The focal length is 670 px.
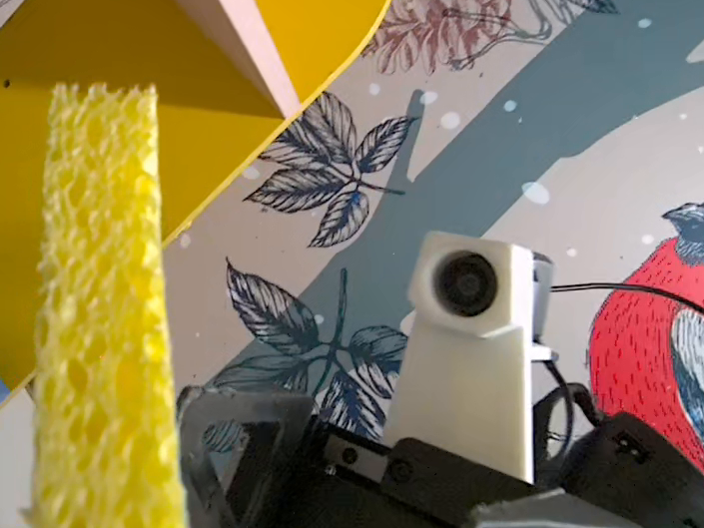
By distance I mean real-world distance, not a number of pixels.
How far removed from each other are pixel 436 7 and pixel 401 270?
0.266 meters

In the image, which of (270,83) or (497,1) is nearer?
(270,83)

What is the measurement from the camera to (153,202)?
0.290ft

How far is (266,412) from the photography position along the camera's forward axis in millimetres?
239

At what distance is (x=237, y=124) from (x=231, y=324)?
0.404m

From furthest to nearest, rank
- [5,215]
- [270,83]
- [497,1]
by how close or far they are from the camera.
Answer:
[497,1] → [5,215] → [270,83]

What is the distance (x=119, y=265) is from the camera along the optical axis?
0.080m

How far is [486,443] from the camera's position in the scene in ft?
0.878

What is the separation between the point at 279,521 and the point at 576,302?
0.559 m

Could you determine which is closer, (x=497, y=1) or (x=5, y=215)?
(x=5, y=215)

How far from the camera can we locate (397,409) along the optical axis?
28.0cm

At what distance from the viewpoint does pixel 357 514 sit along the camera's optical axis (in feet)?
0.849

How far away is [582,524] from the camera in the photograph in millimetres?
207

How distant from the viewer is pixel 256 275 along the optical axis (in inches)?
30.93

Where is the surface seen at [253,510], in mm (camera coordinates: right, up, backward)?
(-36, -81, -247)

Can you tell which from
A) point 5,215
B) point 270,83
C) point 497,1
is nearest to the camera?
point 270,83

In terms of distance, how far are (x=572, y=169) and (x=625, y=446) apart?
0.494 meters

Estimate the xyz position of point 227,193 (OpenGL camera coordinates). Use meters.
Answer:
(-0.143, 0.077, -0.788)

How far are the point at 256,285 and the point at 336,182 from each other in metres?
0.140

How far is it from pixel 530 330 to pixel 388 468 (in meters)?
0.066

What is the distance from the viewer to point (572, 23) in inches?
30.39

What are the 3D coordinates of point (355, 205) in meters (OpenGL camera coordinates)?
(-0.001, 0.062, -0.780)
